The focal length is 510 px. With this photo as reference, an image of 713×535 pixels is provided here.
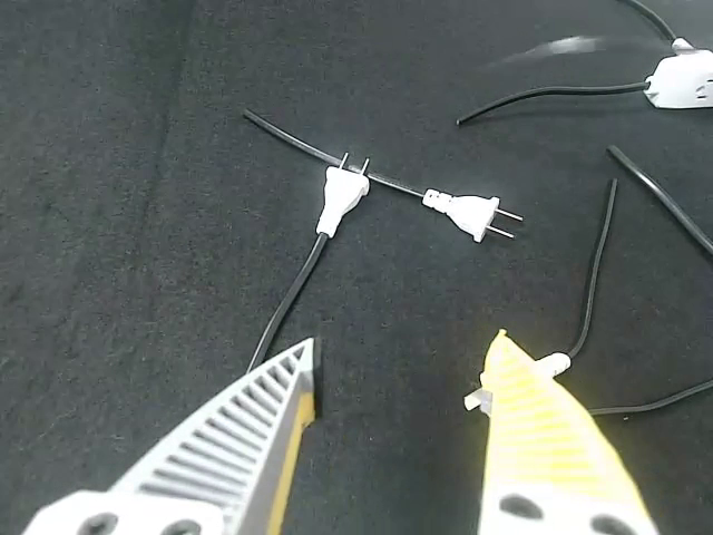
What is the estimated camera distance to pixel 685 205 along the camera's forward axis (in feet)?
0.951

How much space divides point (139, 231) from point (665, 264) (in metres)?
0.275

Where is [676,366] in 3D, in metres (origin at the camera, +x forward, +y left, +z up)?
(0.236, -0.154, -0.048)

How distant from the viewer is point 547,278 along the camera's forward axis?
0.259 meters

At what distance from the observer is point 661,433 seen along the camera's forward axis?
0.720 feet

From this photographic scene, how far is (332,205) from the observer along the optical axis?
270mm

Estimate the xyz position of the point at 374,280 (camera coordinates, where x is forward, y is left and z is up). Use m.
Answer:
(0.254, -0.015, -0.009)

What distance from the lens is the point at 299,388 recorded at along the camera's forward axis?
0.352 feet

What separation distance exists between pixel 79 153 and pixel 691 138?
14.61 inches

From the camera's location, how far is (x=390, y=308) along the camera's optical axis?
0.807 feet

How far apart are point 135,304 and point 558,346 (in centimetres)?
20.1

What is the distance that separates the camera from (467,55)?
0.355 metres

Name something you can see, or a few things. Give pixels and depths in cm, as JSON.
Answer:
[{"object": "plugs", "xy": [340, 193], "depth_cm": 27.2}]

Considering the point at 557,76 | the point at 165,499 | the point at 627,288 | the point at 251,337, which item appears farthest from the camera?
the point at 557,76

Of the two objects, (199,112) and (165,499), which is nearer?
(165,499)

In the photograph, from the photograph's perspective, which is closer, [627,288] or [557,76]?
[627,288]

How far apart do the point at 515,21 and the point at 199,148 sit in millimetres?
253

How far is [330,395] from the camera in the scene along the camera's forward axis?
222mm
